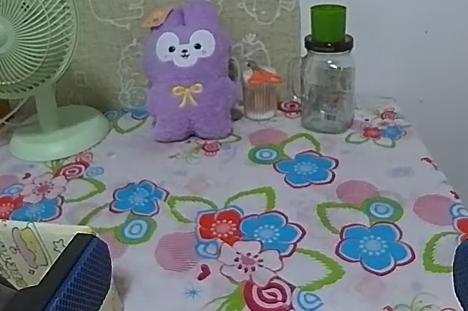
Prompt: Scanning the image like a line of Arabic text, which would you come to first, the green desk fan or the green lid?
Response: the green lid

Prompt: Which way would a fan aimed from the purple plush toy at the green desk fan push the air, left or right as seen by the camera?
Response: left

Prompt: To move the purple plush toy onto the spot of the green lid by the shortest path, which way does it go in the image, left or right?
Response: right

